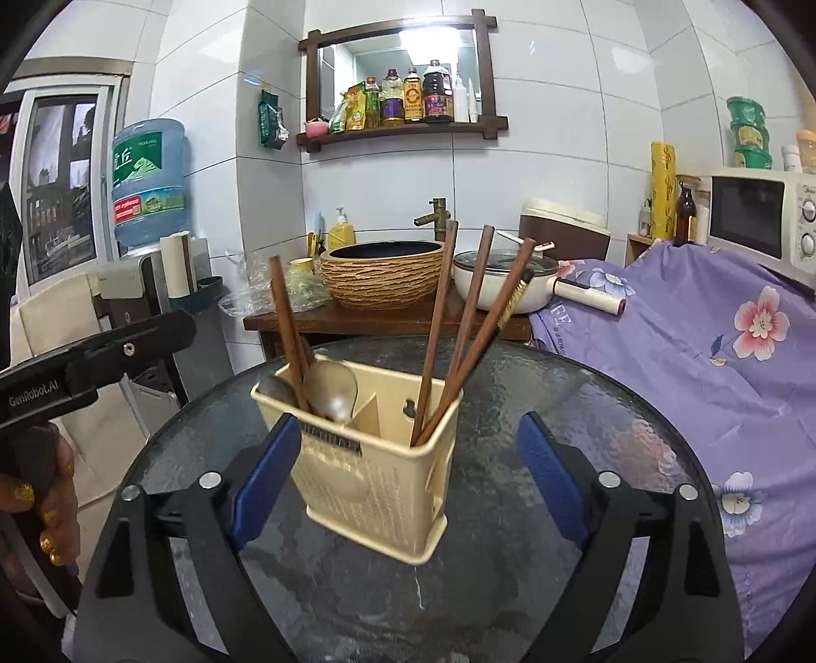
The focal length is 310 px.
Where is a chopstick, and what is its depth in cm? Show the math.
Pixel: (443, 286)
Endpoints: (416, 439), (454, 221)
Apparent size = sqrt((454 - 416)**2 + (439 - 221)**2) = 221 px
Real size ~ 15.7 cm
Distance = focal length * real size / apparent size = 310 * 15.7 / 221 = 22.0 cm
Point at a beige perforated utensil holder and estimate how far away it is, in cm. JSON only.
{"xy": [370, 486], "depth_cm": 18.5}
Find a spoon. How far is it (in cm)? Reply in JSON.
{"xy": [338, 381], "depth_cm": 24.6}
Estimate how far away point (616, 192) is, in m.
0.91
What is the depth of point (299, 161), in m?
1.06
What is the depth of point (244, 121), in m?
0.70
